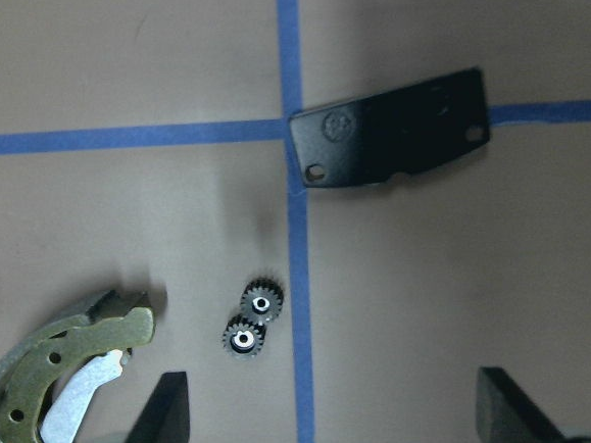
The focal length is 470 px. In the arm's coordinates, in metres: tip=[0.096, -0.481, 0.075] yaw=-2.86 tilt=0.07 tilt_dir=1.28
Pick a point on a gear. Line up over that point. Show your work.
Gear: pixel (261, 302)
Where the gripper would land: (323, 292)
Gap right in the image ≈ -0.032 m
Gap up in the image ≈ -0.003 m
Image right, in the arm's axes = (cos(yaw), sin(yaw)) = (cos(-2.86), sin(-2.86)) = (-0.961, -0.278)
Image up, in the arm's axes = (-sin(yaw), cos(yaw)) = (0.278, -0.961)
Move = gap right · image right + gap up · image up = -0.032 · (-0.961, -0.278) + (-0.003) · (0.278, -0.961) = (0.030, 0.012) m
Target = tip + move = (0.096, -0.481) + (0.030, 0.012) = (0.126, -0.469) m
Distance to move = √(0.030² + 0.012²) = 0.032 m
Already lined up (within 0.02 m)? 0.032 ≥ 0.02, so no
